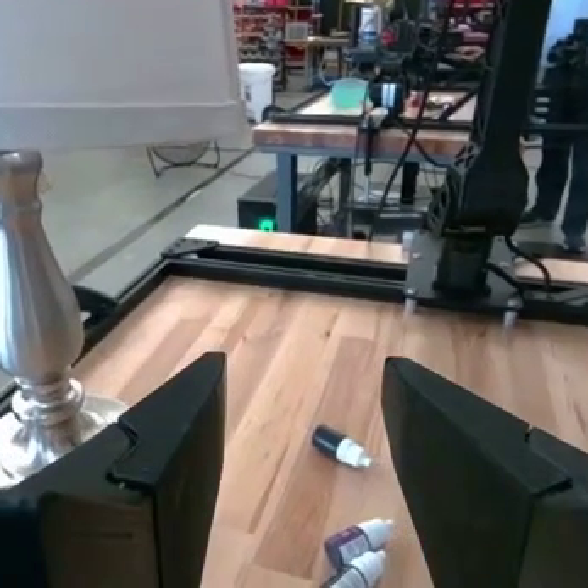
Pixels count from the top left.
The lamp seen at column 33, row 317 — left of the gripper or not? yes
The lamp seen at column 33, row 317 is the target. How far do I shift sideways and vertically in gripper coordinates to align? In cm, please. left 15.0 centimeters, down 7.4 centimeters
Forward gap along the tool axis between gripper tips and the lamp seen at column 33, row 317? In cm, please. approximately 20.7 centimeters
